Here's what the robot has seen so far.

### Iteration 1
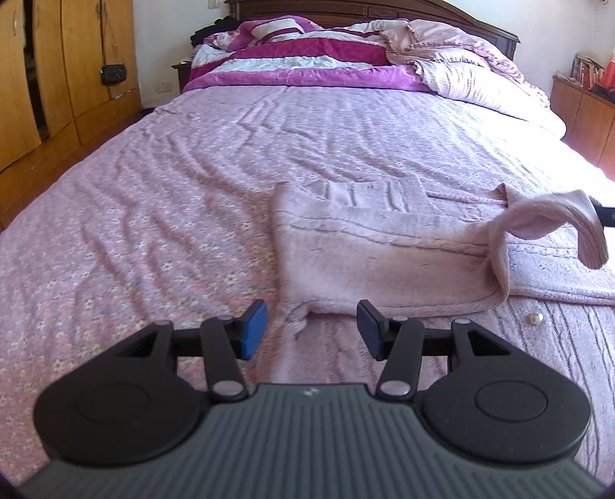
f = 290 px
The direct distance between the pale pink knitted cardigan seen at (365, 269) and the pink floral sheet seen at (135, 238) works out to 251 millimeters.
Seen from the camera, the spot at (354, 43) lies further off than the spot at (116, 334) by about 1107 millimeters.
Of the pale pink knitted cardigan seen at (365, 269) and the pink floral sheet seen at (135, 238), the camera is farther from the pink floral sheet.

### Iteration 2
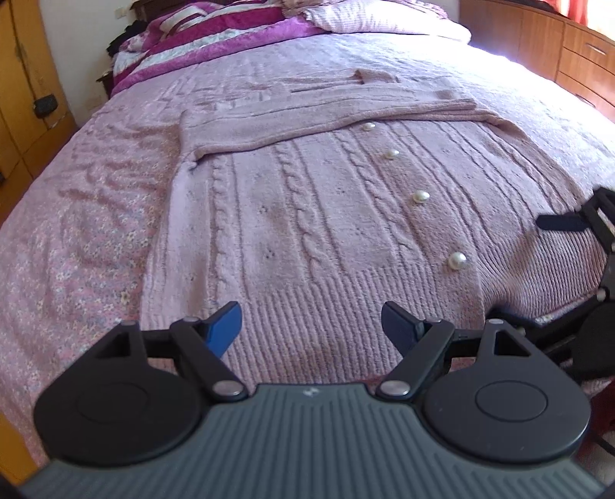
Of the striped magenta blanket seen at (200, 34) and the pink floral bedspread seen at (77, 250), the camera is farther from the striped magenta blanket.
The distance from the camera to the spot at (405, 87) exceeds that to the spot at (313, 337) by 239 millimeters.
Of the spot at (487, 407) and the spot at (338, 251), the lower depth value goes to the spot at (487, 407).
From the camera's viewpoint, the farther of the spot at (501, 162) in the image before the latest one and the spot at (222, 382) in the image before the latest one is the spot at (501, 162) in the image before the latest one.
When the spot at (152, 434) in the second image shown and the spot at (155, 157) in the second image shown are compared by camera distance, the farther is the spot at (155, 157) in the second image shown.
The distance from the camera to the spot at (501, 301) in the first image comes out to 210 millimeters.
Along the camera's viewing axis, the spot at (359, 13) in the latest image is 1014 millimeters out.
